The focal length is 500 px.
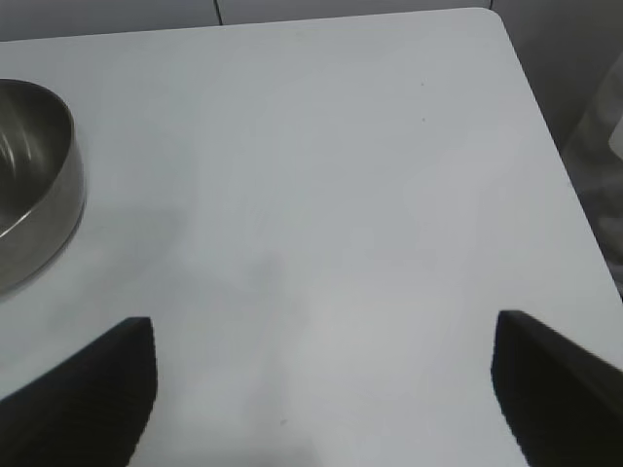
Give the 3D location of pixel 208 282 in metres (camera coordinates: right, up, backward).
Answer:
(-0.080, -0.046, -0.378)

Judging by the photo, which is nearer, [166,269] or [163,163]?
[166,269]

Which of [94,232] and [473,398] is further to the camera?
[94,232]

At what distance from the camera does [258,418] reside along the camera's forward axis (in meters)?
0.313

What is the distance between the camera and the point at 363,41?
58.2cm

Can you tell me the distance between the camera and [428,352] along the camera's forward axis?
337 millimetres

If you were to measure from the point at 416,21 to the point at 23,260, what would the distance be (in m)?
0.490

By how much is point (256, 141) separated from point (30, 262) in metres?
0.217

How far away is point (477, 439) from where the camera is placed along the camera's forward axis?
30.1 cm

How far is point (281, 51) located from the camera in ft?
1.895

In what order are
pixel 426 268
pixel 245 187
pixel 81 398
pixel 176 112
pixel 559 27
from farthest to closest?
pixel 559 27, pixel 176 112, pixel 245 187, pixel 426 268, pixel 81 398

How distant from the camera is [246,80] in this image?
54.2 centimetres

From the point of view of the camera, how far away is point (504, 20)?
0.674 metres

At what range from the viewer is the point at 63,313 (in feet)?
1.200

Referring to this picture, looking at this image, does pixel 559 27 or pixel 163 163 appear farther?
pixel 559 27

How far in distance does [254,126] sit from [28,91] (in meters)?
0.193

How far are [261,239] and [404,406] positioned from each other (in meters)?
0.167

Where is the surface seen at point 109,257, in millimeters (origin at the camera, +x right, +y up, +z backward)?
(-162, -27, -397)

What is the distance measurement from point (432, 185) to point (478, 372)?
0.168 meters

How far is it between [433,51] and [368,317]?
34.6 centimetres

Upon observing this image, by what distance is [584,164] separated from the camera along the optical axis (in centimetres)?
60.8

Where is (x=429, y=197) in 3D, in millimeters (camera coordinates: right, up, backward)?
(98, 21, -425)

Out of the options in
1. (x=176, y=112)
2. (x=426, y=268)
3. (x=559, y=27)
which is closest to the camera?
(x=426, y=268)
